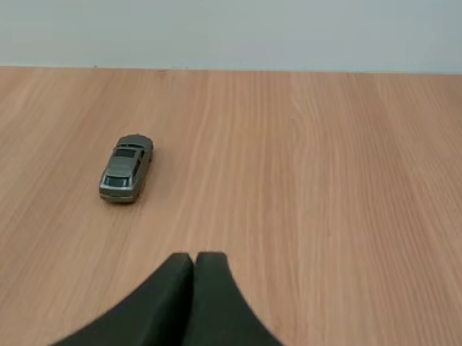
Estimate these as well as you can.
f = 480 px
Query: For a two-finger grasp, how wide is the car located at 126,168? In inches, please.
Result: 1.1 inches, roughly.
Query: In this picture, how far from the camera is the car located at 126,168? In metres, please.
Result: About 0.321 metres from the camera.
